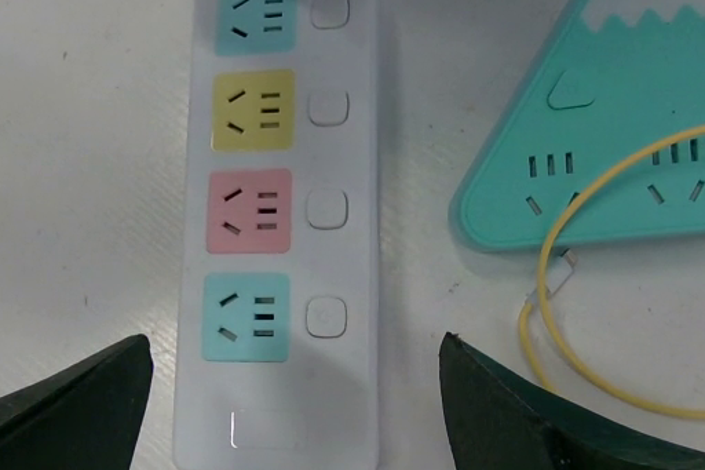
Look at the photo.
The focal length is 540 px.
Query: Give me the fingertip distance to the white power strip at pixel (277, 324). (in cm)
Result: approx 5.7 cm
